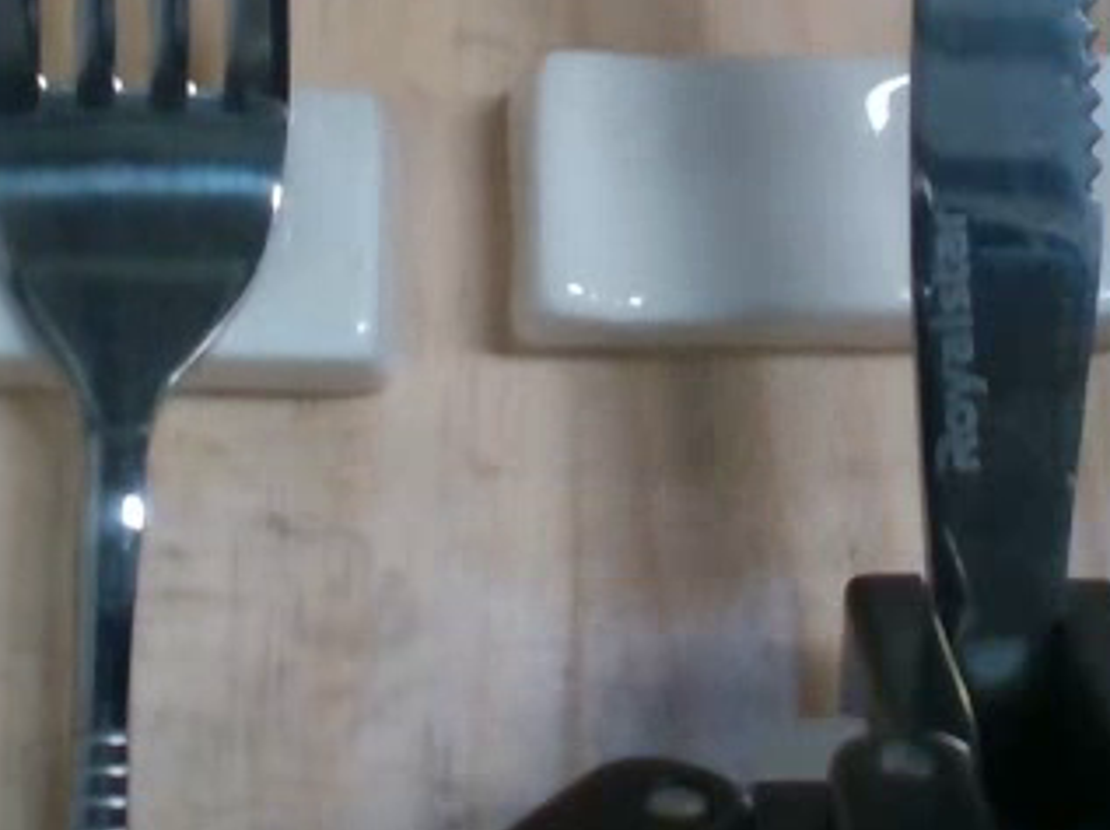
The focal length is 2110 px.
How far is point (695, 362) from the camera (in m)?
0.242
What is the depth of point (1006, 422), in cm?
17.0
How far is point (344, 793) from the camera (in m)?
0.229
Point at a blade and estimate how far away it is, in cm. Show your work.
Pixel: (1006, 183)
Edges: (912, 127), (1101, 127)
Size in pixels = 1101 - 912 = 189 px
Physical size ≈ 1.5 cm
Distance = focal length × physical size / size in pixels = 2110 × 1.5 / 189 = 16.7 cm
